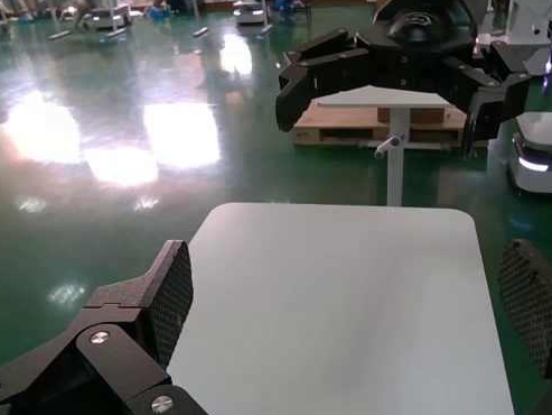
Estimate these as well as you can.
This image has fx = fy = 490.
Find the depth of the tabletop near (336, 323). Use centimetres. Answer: 72.8
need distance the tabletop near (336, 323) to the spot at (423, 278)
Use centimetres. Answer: 18.7
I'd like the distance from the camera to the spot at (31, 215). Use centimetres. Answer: 245.5
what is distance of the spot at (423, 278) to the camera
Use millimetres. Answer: 810
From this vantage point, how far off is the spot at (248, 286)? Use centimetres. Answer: 80.0
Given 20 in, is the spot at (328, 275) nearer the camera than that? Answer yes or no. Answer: No.
